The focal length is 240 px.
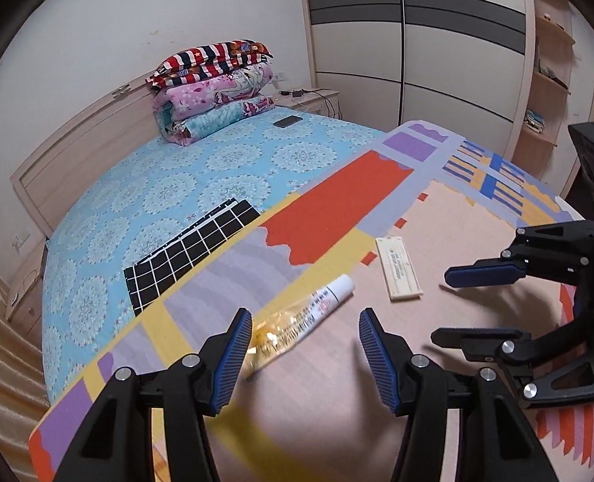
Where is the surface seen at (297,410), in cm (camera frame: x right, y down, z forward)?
(0.0, 8.6, 10.2)

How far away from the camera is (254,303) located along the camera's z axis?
0.479 ft

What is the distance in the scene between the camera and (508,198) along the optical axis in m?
0.19

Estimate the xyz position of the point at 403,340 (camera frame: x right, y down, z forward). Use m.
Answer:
(0.042, 0.039, 0.083)

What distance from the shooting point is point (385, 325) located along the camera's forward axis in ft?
0.42

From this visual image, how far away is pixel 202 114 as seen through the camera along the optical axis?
0.94m

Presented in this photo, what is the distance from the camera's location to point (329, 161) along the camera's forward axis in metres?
0.72

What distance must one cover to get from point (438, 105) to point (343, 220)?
4.810ft

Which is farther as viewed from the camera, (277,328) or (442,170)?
(442,170)

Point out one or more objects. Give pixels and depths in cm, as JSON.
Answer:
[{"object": "tube", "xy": [299, 323], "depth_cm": 13.1}]

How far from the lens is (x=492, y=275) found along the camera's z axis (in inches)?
4.27

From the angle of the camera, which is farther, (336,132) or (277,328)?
(336,132)

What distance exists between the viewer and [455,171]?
22.1 centimetres

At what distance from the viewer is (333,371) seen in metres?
0.11

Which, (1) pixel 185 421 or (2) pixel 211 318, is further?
(2) pixel 211 318

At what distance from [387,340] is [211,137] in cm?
111.3

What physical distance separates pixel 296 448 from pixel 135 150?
4.958ft

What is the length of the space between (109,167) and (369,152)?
1411 mm
